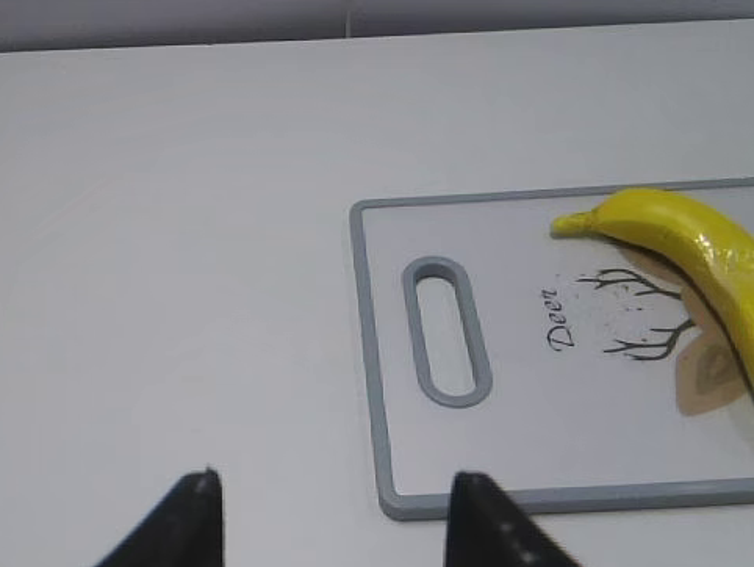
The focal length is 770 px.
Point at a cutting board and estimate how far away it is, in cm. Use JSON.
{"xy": [588, 384], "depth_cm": 41.4}
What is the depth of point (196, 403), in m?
0.42
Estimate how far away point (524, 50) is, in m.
0.64
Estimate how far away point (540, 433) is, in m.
0.40
